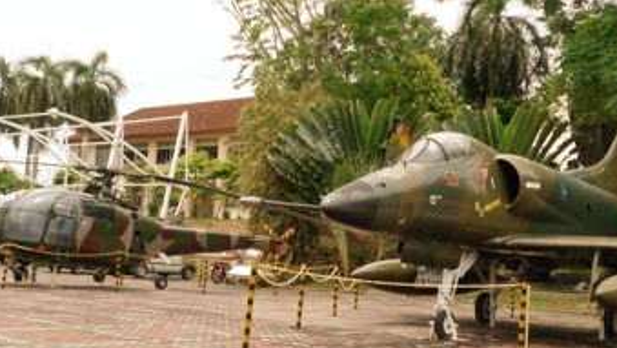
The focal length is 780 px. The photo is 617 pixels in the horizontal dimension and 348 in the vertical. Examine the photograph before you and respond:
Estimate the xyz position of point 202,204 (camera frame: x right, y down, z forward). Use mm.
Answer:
(-8278, 2446, 61765)

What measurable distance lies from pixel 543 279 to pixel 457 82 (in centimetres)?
2645

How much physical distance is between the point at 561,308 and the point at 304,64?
19.7 meters

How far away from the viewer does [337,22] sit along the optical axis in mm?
38805

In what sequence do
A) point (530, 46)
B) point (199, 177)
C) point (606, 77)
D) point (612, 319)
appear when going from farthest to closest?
point (199, 177)
point (530, 46)
point (606, 77)
point (612, 319)

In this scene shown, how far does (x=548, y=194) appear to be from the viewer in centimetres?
1470

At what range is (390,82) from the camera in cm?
3664

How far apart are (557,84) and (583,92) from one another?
6.63ft

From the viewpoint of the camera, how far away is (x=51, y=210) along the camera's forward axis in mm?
21408

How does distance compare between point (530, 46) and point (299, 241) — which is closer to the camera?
point (299, 241)

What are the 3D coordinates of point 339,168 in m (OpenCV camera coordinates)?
(1.12, -0.19, 27.97)

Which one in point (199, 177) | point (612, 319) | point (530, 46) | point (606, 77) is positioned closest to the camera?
point (612, 319)

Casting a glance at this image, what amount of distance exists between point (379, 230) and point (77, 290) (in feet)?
37.9

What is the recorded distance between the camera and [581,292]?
29937 mm

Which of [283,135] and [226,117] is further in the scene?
[226,117]

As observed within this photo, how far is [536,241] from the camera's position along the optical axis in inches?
540

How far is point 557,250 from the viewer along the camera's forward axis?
14080mm

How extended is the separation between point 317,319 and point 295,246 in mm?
16278

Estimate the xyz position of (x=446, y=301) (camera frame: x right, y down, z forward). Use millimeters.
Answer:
(2376, 2187, 13279)

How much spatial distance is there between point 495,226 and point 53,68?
60.6m

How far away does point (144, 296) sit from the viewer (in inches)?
818

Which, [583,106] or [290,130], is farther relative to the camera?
[290,130]

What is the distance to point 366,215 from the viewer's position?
1256cm
